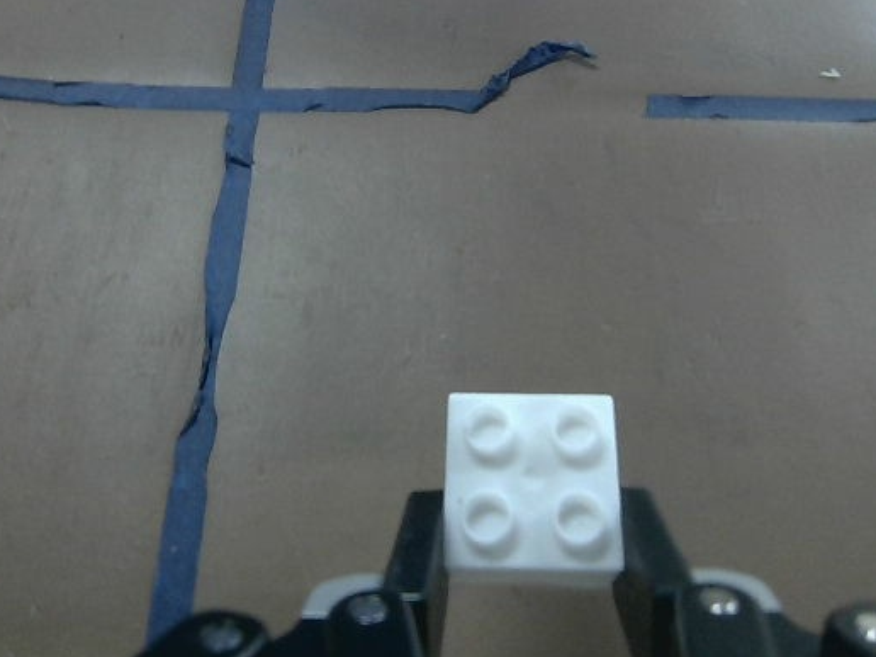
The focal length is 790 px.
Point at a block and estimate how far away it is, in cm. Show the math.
Location: (530, 503)
Opposite edges: (533, 394), (533, 581)
Size in the image = 581 - 394 = 187 px
Physical size: about 3.3 cm
Depth = focal length * physical size / size in the image = 790 * 3.3 / 187 = 13.9 cm
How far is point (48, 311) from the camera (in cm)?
22.4
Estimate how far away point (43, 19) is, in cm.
27.5
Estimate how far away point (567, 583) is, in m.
0.14
